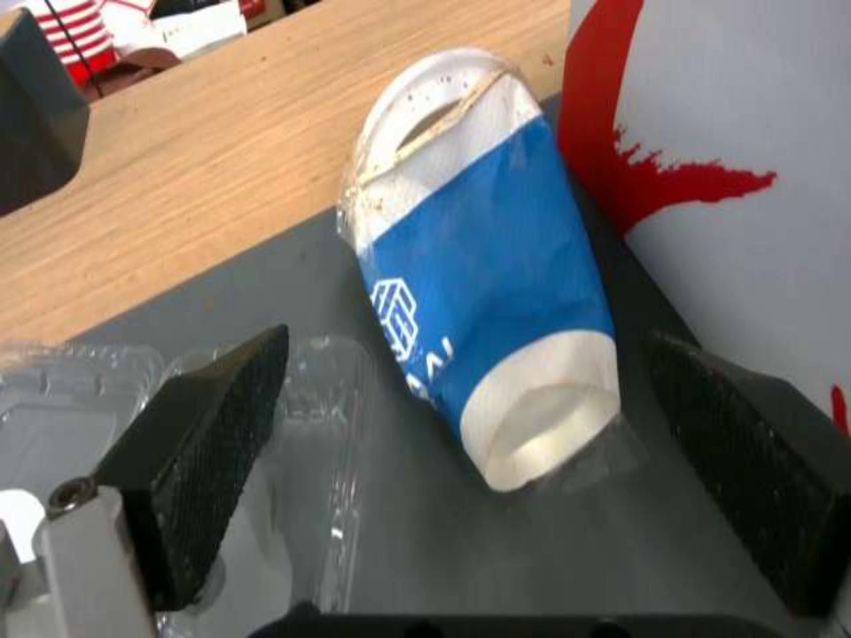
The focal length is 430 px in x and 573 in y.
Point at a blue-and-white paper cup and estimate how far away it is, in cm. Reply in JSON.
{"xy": [483, 266], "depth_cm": 17.0}
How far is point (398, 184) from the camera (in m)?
0.178
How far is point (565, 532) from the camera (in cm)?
16.5
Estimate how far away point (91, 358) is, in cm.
22.3
